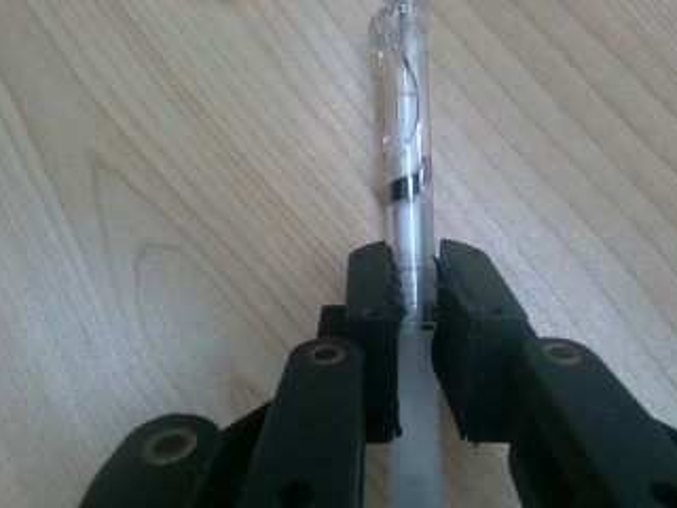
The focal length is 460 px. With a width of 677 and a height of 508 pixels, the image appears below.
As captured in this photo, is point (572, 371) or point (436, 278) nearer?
point (572, 371)

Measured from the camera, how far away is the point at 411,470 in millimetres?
88

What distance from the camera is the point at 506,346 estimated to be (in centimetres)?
6.9

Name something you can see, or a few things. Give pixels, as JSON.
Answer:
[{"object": "clear pen", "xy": [405, 159]}]

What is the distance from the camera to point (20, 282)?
0.12 metres

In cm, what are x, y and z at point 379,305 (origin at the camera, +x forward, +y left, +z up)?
(7.3, -0.7, -0.8)

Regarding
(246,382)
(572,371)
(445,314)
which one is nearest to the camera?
(572,371)

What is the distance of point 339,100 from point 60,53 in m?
0.08

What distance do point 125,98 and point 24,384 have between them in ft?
0.26

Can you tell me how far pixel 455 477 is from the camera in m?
0.09

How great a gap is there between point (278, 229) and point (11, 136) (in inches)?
3.20

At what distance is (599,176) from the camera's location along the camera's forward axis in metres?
0.11

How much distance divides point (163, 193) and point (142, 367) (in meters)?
0.04

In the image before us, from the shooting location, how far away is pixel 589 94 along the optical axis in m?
0.12

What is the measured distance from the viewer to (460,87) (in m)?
0.12

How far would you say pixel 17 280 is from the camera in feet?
0.41

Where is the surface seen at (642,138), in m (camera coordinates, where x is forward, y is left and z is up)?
(0.113, -0.079, 0.030)

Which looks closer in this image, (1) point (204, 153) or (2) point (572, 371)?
(2) point (572, 371)
